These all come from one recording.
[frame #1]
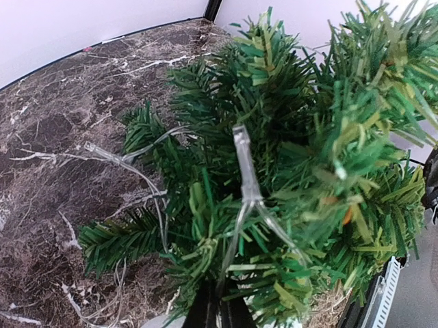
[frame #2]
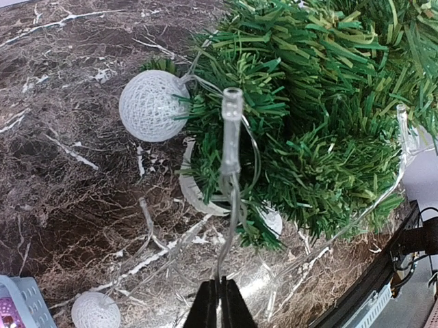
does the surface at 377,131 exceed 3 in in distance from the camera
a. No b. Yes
b. Yes

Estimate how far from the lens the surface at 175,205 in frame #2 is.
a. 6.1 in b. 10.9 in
b. 10.9 in

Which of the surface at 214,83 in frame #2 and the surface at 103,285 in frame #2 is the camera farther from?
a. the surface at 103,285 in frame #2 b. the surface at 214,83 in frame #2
a. the surface at 103,285 in frame #2

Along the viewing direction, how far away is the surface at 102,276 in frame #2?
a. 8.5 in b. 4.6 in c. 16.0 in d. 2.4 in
a. 8.5 in

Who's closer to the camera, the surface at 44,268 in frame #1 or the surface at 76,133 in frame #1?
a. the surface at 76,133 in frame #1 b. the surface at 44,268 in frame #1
b. the surface at 44,268 in frame #1

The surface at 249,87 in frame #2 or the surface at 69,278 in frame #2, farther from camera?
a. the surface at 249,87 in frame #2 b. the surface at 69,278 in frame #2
b. the surface at 69,278 in frame #2

